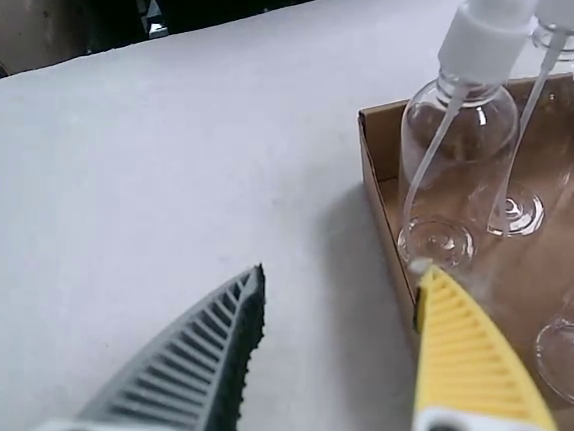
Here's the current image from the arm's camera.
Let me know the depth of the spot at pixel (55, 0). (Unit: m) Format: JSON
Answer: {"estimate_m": 1.14}
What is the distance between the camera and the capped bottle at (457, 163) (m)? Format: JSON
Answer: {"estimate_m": 0.18}
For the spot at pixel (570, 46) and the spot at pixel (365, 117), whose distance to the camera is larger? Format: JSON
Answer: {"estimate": "spot at pixel (365, 117)"}
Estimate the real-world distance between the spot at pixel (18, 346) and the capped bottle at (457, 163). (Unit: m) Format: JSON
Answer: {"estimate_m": 0.23}
